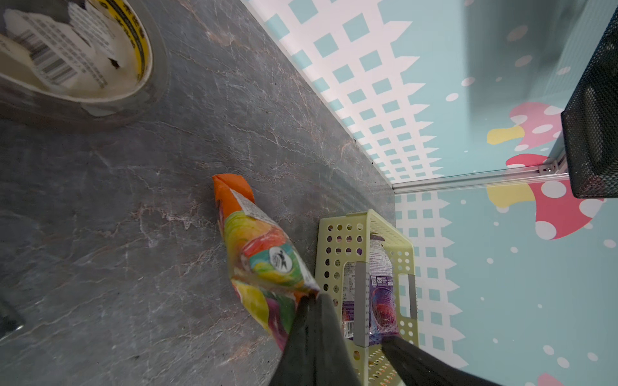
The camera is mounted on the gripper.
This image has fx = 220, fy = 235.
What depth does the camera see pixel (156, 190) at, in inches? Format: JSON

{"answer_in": 6.1}

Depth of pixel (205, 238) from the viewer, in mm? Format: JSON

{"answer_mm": 182}

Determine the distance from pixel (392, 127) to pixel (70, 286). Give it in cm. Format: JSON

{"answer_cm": 54.0}

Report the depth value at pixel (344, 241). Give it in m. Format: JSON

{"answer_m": 0.289}

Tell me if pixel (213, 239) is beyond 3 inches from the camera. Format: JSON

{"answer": true}

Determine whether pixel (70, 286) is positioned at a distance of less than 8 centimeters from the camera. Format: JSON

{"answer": false}

